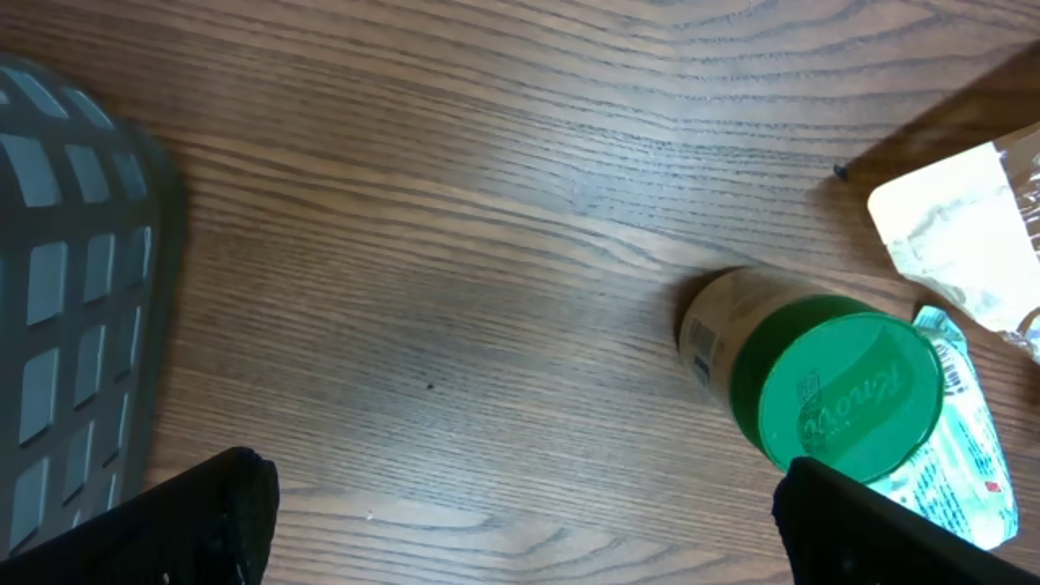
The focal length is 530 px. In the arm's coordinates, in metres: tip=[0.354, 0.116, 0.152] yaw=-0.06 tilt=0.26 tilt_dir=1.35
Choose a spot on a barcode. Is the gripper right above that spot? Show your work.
Barcode: at (701, 338)
Going straight down, the gripper lands at: (505, 298)
Gap right in the image ≈ 0.084 m
Gap up in the image ≈ -0.011 m
Image right, in the arm's axes = (cos(yaw), sin(yaw)) = (cos(-0.06), sin(-0.06)) = (0.998, -0.060)
Image up, in the arm's axes = (-sin(yaw), cos(yaw)) = (0.060, 0.998)
Move = gap right × image right + gap up × image up = 0.084 × (0.998, -0.060) + (-0.011) × (0.060, 0.998) = (0.083, -0.016) m
Target = tip + move = (0.354, 0.116) + (0.083, -0.016) = (0.437, 0.100) m
Distance to move = √(0.083² + (-0.016)²) = 0.085 m
Lined up (within 0.02 m)? 0.085 ≥ 0.02, so no
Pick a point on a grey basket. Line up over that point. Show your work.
Grey basket: at (67, 293)
Going straight down, the gripper lands at: (505, 298)
Gap right in the image ≈ -0.129 m
Gap up in the image ≈ 0.020 m
Image right, in the arm's axes = (cos(yaw), sin(yaw)) = (cos(-0.06), sin(-0.06)) = (0.998, -0.060)
Image up, in the arm's axes = (-sin(yaw), cos(yaw)) = (0.060, 0.998)
Move = gap right × image right + gap up × image up = -0.129 × (0.998, -0.060) + 0.020 × (0.060, 0.998) = (-0.128, 0.028) m
Target = tip + move = (0.354, 0.116) + (-0.128, 0.028) = (0.226, 0.144) m
Distance to move = √((-0.128)² + 0.028²) = 0.131 m
Already lined up (within 0.02 m)? 0.131 ≥ 0.02, so no
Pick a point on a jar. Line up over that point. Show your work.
Jar: at (837, 390)
Going straight down, the gripper lands at: (505, 298)
Gap right in the image ≈ 0.112 m
Gap up in the image ≈ -0.014 m
Image right, in the arm's axes = (cos(yaw), sin(yaw)) = (cos(-0.06), sin(-0.06)) = (0.998, -0.060)
Image up, in the arm's axes = (-sin(yaw), cos(yaw)) = (0.060, 0.998)
Move = gap right × image right + gap up × image up = 0.112 × (0.998, -0.060) + (-0.014) × (0.060, 0.998) = (0.111, -0.021) m
Target = tip + move = (0.354, 0.116) + (0.111, -0.021) = (0.465, 0.095) m
Distance to move = √(0.111² + (-0.021)²) = 0.113 m
Already lined up (within 0.02 m)? 0.113 ≥ 0.02, so no
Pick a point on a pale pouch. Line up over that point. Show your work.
Pale pouch: at (959, 244)
Going straight down, the gripper lands at: (505, 298)
Gap right in the image ≈ 0.185 m
Gap up in the image ≈ 0.031 m
Image right, in the arm's axes = (cos(yaw), sin(yaw)) = (cos(-0.06), sin(-0.06)) = (0.998, -0.060)
Image up, in the arm's axes = (-sin(yaw), cos(yaw)) = (0.060, 0.998)
Move = gap right × image right + gap up × image up = 0.185 × (0.998, -0.060) + 0.031 × (0.060, 0.998) = (0.186, 0.020) m
Target = tip + move = (0.354, 0.116) + (0.186, 0.020) = (0.540, 0.136) m
Distance to move = √(0.186² + 0.020²) = 0.187 m
Already lined up (within 0.02 m)? 0.187 ≥ 0.02, so no
